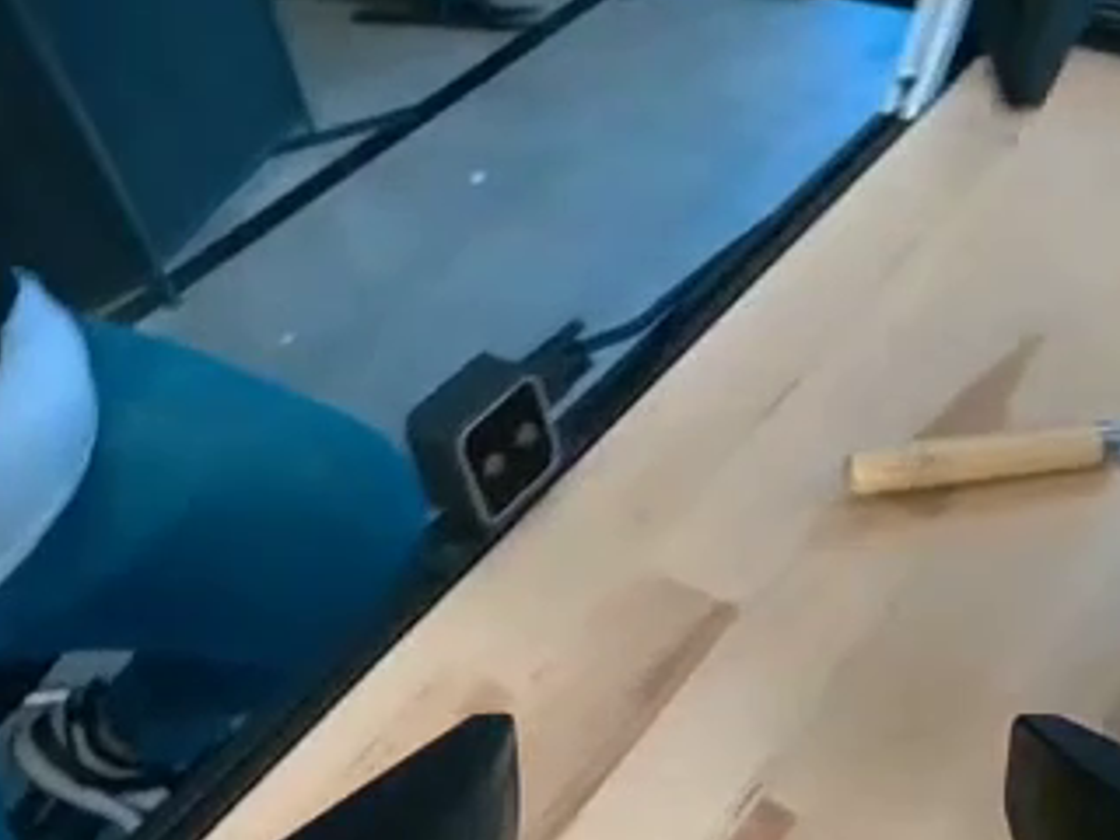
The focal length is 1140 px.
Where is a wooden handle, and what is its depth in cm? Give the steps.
Pixel: (946, 460)
Edge pixels: (847, 473), (1104, 445)
Size in the image = sqrt((1104 - 847)^2 + (473 - 445)^2) = 259 px
Physical size ≈ 9.6 cm
Distance = focal length * physical size / size in the image = 1140 * 9.6 / 259 = 42.3 cm
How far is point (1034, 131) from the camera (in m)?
0.57
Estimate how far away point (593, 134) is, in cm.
220.0
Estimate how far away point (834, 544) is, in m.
0.41
